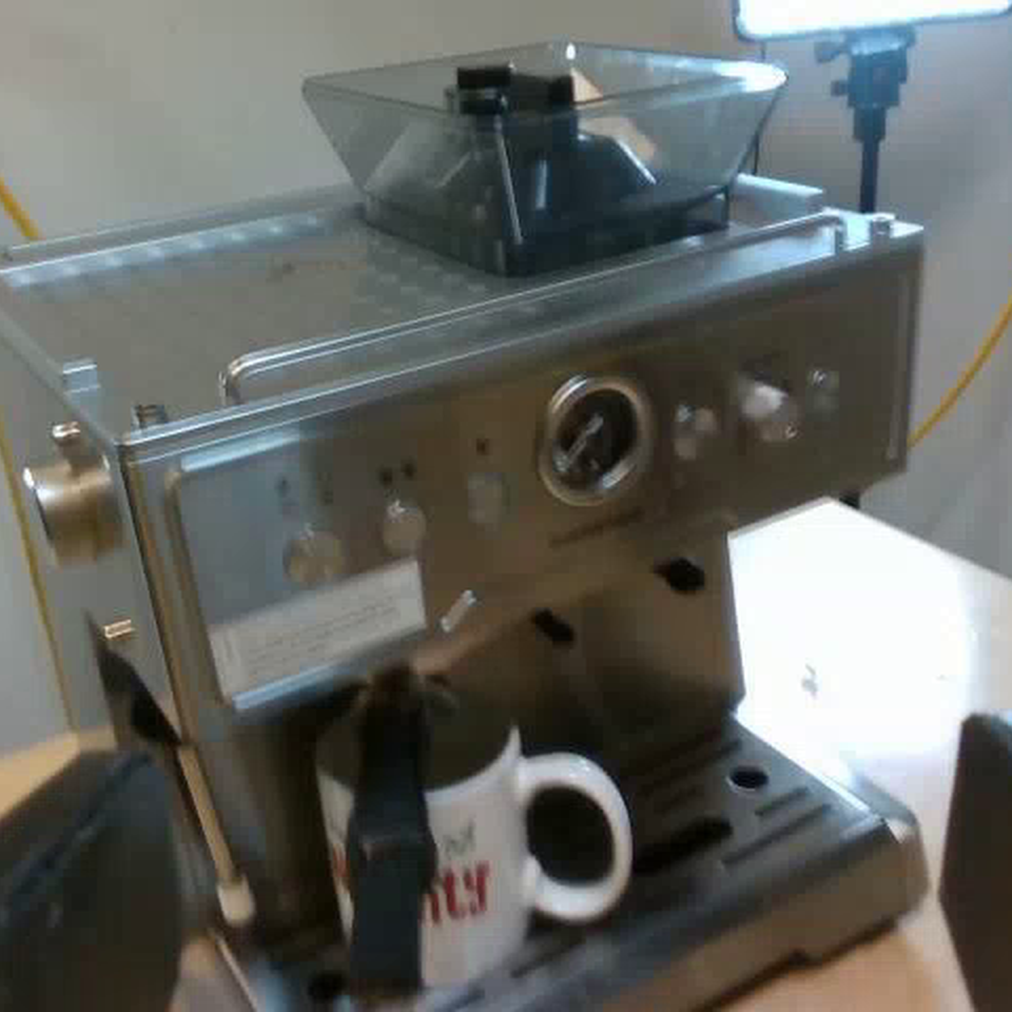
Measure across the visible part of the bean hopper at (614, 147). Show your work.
Actual size ≈ 16.9 cm
Endpoints: (354, 186), (765, 125)
Apparent size = √((765 − 354)² + (186 − 125)²) = 416 px
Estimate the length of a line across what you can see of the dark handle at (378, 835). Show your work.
Actual size ≈ 2.5 cm
Endpoints: (346, 835), (431, 835)
Apparent size = 431 − 346 = 85 px
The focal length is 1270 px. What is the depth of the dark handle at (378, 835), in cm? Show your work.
Depth = focal length × actual size / apparent size = 1270 × 2.5 / 85 = 37.4 cm
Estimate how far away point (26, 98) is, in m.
1.082
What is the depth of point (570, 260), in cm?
46.7
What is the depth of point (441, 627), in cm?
41.9
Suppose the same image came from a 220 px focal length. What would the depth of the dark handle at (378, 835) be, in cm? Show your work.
Depth = focal length × actual size / apparent size = 220 × 2.5 / 85 = 6.5 cm
